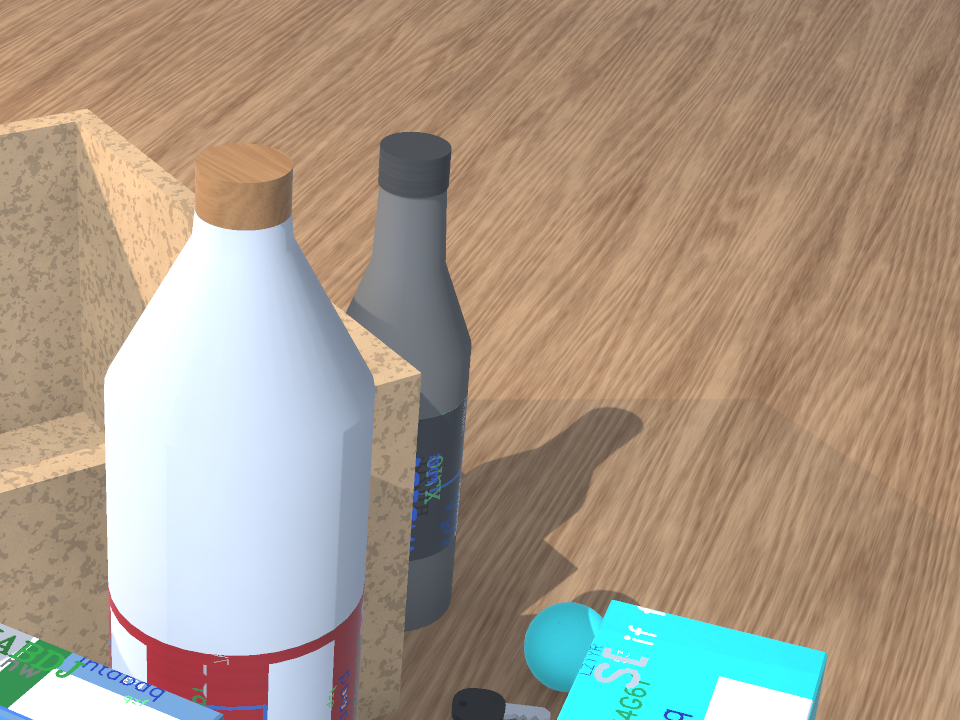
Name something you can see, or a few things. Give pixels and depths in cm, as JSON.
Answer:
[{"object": "key", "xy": [491, 707], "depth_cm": 87.7}, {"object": "bottle", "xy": [240, 466], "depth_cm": 61.8}]

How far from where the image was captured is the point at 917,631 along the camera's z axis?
0.95 meters

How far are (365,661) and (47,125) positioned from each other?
320 millimetres

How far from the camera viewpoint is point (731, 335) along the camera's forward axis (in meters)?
1.20

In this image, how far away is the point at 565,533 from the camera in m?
1.01

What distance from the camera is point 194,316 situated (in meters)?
0.62

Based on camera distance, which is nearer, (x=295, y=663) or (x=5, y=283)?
(x=295, y=663)

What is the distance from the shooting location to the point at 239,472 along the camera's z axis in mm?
619

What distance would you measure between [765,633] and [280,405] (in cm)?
39.8

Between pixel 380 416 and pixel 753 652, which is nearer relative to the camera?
pixel 753 652

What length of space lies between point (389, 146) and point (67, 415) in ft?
1.03

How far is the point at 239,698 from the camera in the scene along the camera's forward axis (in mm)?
663

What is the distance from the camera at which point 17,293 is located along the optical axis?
3.315 ft

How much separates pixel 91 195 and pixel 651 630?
493 mm

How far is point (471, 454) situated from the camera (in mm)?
1064

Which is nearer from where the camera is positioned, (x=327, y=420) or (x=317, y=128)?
(x=327, y=420)

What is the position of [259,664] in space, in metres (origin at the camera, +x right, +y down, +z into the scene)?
(-0.072, 0.100, 0.657)

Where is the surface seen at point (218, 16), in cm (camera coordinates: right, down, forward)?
(-21.1, -27.8, 161.6)
